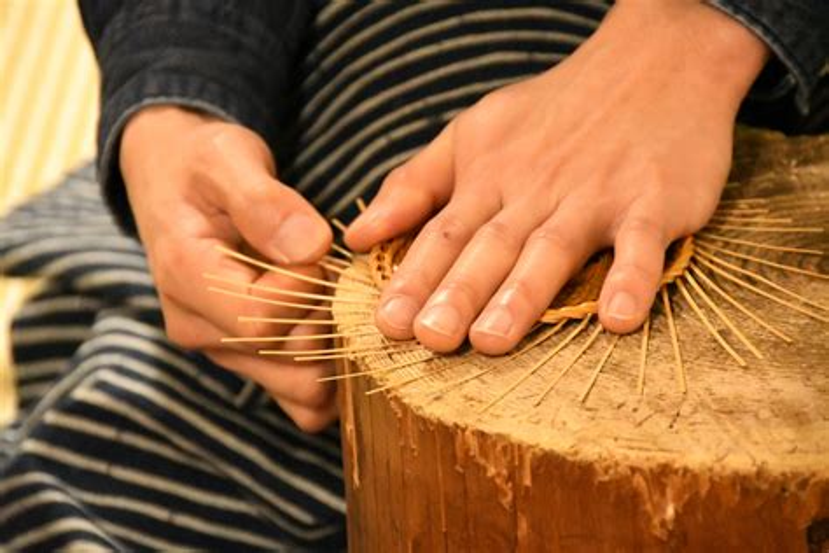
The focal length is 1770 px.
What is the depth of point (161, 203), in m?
0.652
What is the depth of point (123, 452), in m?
0.707
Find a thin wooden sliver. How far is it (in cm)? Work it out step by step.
Pixel: (284, 291)
Edge pixels: (203, 275), (373, 305)
Span in the image = sqrt((373 - 203)^2 + (305 - 275)^2) = 173 px
Actual span: about 5.9 cm
Depth = focal length * actual span / span in the image = 1770 * 5.9 / 173 = 60.4 cm
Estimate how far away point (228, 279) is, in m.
0.620
